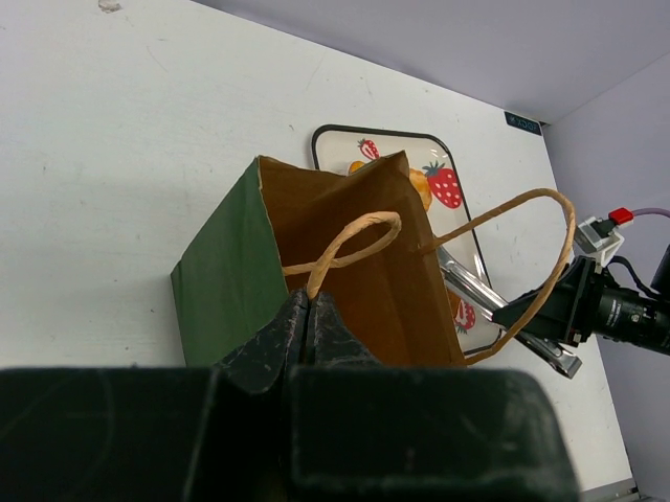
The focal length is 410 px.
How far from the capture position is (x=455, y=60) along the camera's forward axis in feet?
2.318

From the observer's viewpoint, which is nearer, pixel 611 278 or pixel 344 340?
pixel 344 340

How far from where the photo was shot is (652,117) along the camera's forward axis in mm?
733

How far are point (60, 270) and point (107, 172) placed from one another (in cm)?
11.7

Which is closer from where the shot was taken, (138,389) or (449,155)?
(138,389)

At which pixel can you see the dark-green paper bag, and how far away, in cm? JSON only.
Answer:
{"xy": [225, 277], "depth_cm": 27.0}

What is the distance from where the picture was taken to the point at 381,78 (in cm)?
68.9

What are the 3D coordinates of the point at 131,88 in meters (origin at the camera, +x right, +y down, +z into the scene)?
(-0.233, -0.199, 0.485)

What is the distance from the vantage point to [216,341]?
0.306 metres

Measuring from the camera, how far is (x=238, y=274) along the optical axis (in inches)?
9.78

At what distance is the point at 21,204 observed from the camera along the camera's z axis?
0.397 metres

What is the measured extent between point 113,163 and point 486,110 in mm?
679

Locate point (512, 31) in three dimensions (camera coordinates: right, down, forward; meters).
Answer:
(0.298, -0.359, 0.653)

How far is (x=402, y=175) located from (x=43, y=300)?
0.348 m

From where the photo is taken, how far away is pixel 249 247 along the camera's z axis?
0.754ft

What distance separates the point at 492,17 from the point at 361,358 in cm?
70.8

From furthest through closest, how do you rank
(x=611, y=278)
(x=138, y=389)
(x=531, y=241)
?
(x=531, y=241)
(x=611, y=278)
(x=138, y=389)

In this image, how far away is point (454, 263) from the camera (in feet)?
1.754
